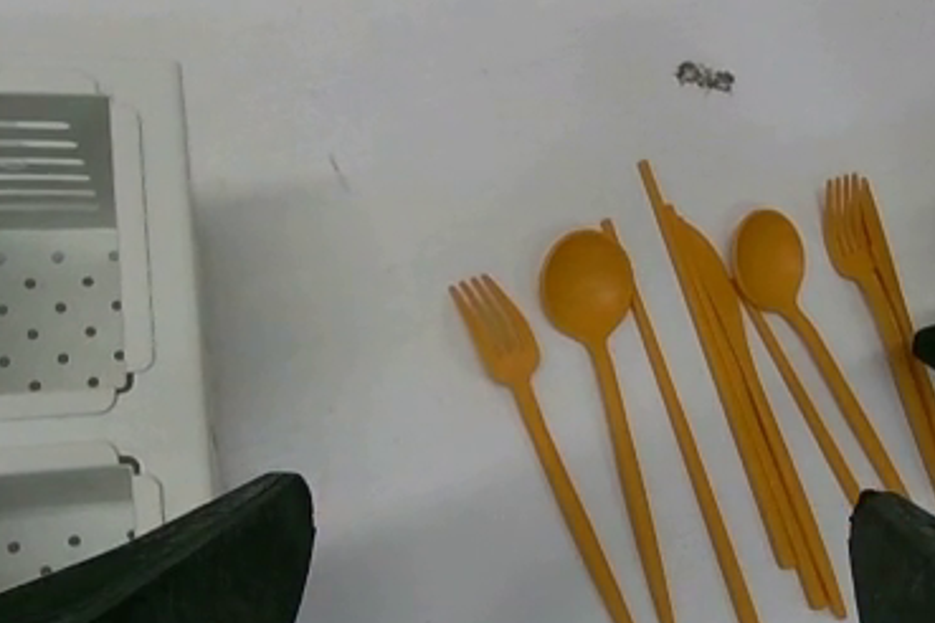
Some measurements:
**Question:** What side-to-side motion aligns the claw with the white container at 163,282 in cm?
**Answer:** Left: 10.6 centimeters.

**Question:** How far does the TCP still need to travel forward to reach the level of the white container at 163,282 in cm?
**Answer:** 9.3 centimeters.

